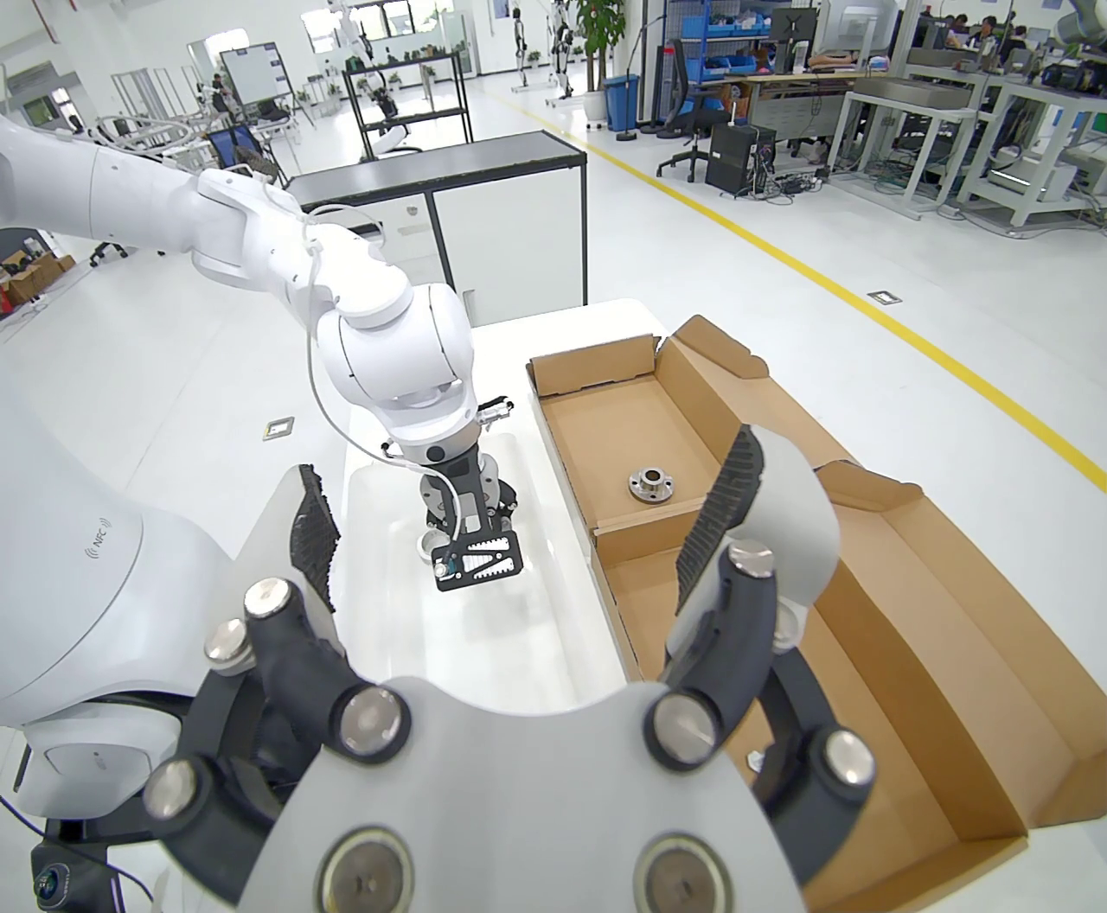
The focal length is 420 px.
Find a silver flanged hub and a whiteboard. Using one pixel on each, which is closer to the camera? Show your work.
Silver flanged hub: pixel (651, 486), depth ≈ 51.7 cm
Whiteboard: pixel (255, 67), depth ≈ 406.4 cm
Comparison: 51.7 < 406.4
Closer: silver flanged hub
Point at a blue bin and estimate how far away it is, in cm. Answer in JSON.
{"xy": [620, 103], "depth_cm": 447.0}
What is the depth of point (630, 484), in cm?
53.3
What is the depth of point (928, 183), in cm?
289.7
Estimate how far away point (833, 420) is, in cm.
149.3
